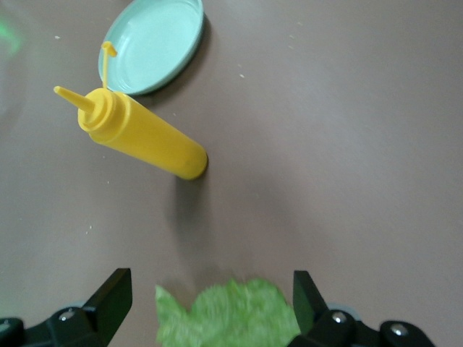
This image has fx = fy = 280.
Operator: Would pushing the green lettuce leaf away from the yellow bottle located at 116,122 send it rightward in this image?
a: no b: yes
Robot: b: yes
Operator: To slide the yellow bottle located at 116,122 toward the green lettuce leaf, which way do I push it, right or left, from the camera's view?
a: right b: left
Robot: a: right
